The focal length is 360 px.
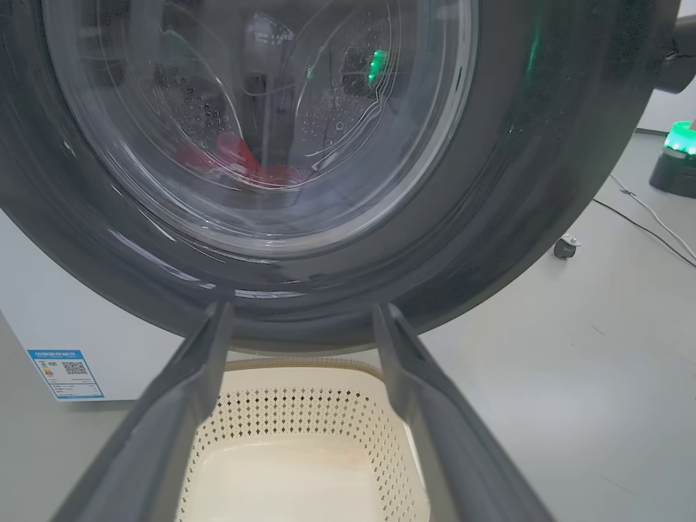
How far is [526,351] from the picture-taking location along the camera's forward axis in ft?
2.42

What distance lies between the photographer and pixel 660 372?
752mm

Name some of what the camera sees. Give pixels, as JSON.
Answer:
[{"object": "washing machine door", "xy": [533, 182]}]

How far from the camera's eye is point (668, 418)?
25.61 inches

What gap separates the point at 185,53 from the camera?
295 mm

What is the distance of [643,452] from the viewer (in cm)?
58.2

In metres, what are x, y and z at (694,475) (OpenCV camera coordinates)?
(0.544, 0.336, 0.558)

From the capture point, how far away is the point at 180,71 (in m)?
0.30

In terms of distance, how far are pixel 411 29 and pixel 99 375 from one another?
0.52 metres

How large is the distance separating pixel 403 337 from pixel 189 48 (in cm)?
32.4

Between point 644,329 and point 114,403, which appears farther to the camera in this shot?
point 644,329

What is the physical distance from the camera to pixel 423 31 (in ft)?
0.95

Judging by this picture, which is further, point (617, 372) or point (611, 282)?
point (611, 282)

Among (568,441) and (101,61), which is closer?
(101,61)

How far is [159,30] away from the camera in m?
0.28

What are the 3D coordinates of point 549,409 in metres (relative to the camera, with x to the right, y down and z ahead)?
(0.346, 0.258, 0.625)

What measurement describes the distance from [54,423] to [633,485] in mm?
855

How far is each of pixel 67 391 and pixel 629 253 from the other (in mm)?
1492
